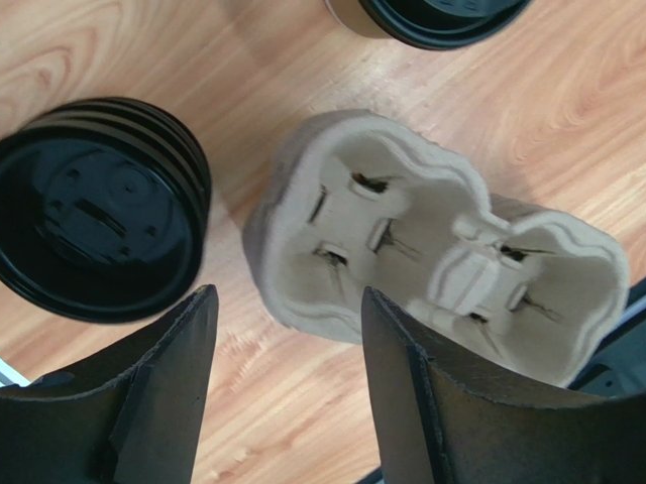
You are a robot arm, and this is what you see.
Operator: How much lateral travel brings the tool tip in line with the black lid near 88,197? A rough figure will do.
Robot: Left by 8 cm.
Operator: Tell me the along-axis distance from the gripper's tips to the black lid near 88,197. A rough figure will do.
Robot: 4 cm.
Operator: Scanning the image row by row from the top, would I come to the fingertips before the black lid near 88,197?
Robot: No.
